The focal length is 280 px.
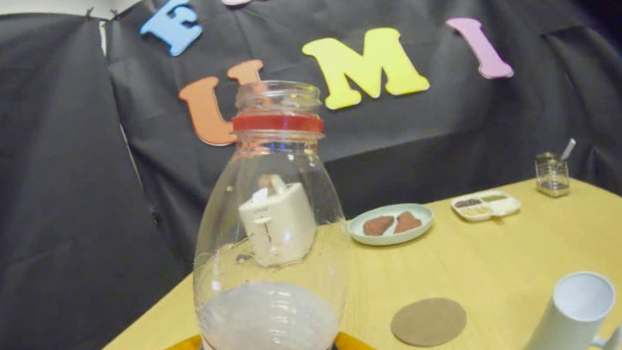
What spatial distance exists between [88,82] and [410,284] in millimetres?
1191

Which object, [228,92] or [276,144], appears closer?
[276,144]

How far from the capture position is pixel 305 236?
85 millimetres

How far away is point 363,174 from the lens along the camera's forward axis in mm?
812

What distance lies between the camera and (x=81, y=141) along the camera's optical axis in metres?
0.691

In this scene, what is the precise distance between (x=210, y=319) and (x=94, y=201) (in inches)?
33.99

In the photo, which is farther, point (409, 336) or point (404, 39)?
point (404, 39)

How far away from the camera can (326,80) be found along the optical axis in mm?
828

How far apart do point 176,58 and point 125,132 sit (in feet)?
1.189

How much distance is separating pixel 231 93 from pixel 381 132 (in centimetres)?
47.5

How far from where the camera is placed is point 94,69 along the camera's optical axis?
792mm

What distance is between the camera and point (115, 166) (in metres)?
0.770

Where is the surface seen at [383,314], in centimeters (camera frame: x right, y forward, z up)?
(10.0, 30.7, -19.3)

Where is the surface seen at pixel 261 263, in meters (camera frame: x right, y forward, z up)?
(-0.015, 0.081, -0.031)

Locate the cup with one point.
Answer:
[569,324]

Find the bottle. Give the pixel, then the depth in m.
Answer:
(270,267), 0.081 m

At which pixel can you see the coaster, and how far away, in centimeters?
(429, 321), 27.0 centimeters

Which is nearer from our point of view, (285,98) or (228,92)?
(285,98)

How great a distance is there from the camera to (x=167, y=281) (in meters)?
0.796

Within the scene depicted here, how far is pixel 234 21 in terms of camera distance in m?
0.844
